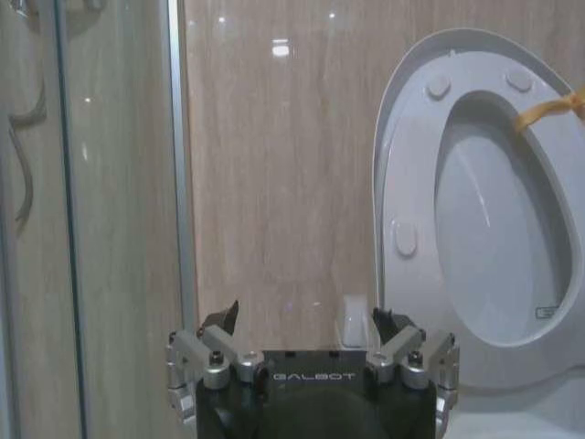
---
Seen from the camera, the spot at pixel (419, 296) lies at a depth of 40.2cm.
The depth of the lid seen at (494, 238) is 48.7cm.
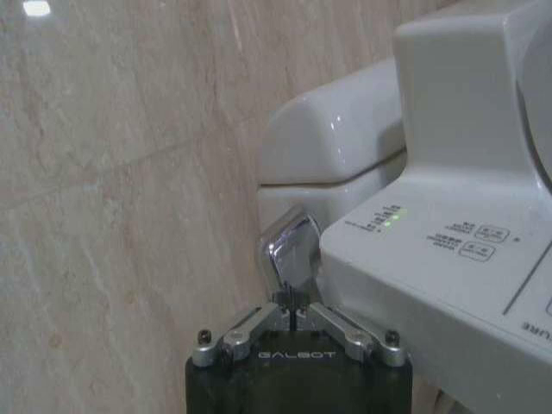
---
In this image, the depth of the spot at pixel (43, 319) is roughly 27.3cm.
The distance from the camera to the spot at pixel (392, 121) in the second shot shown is 26.2cm.
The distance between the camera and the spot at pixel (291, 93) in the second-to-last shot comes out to 73.6cm.
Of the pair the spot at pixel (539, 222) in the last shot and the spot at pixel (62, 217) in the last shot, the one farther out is the spot at pixel (62, 217) in the last shot.
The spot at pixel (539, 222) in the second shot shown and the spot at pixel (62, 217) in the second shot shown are 37.3cm apart.
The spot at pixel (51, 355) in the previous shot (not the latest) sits 71.2cm from the camera.
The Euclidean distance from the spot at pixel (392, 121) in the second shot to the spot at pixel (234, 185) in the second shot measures 19.9cm.
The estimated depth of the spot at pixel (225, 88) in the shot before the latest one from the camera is 73.4cm.
